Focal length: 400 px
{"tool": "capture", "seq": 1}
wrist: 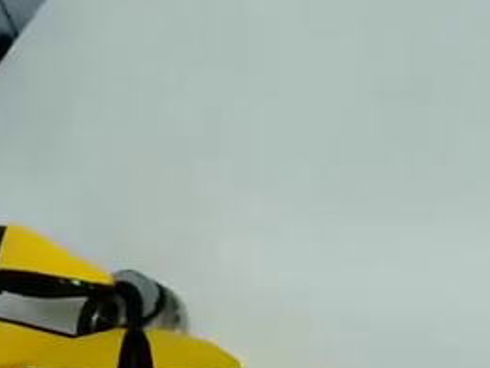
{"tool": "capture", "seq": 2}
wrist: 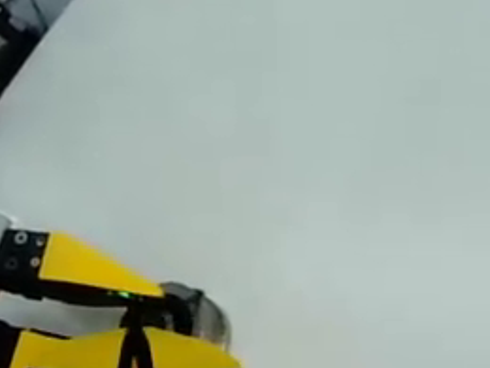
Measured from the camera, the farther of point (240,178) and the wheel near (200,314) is point (240,178).
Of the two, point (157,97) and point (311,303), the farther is point (157,97).
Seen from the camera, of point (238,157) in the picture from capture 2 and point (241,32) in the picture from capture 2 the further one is point (241,32) in the picture from capture 2.
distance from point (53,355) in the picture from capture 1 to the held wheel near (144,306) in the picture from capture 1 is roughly 54 mm
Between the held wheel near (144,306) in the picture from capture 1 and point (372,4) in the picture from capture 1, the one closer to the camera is the held wheel near (144,306) in the picture from capture 1.
